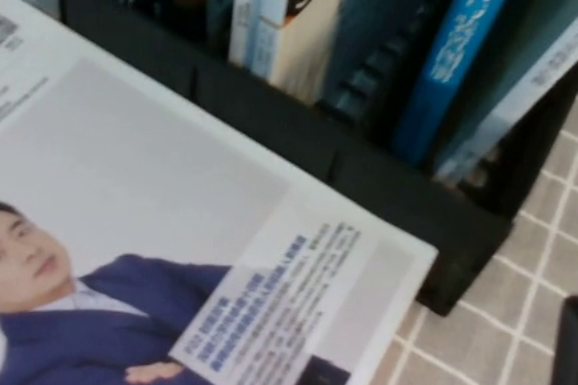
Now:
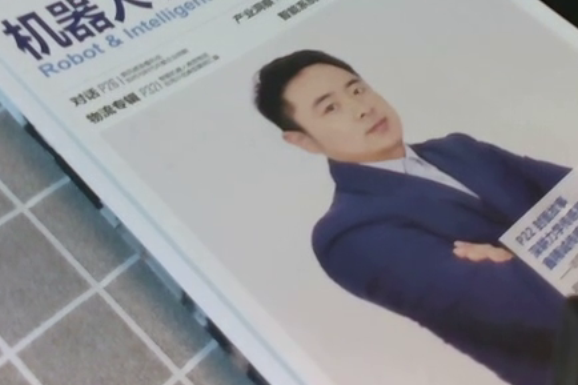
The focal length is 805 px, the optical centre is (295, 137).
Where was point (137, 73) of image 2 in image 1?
out of view
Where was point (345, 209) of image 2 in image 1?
[18, 363]
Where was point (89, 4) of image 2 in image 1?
out of view
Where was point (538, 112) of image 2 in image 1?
[199, 216]
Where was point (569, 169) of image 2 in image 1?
[229, 267]
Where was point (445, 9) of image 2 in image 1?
[105, 127]
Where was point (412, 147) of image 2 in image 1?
[81, 279]
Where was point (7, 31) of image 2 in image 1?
out of view
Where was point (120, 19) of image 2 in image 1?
out of view
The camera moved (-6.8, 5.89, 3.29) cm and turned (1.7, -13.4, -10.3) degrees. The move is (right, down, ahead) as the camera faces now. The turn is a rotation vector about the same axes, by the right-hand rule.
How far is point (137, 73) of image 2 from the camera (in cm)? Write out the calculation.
Same point in image 1: out of view, so can't triangulate
Depth by eye ≈ 34.0 cm
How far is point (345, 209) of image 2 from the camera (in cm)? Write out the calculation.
Same point in image 1: (18, 363)
Lens distortion: small
Without the rotation = (18, 363) rotated by (-1.7, 13.4, 10.3) degrees = (178, 341)
Shift in x = 178 - 345 = -167 px
Pixels from centre = 178 - 295 = -117 px
Depth = (focal length * move right - pixels from centre * move ahead) / shift = (805 * (-6.8) - (-117) * 3.29) / (-167) = (-5474 - (-384.93)) / (-167) = -5089.07 / (-167) = 30.5 cm
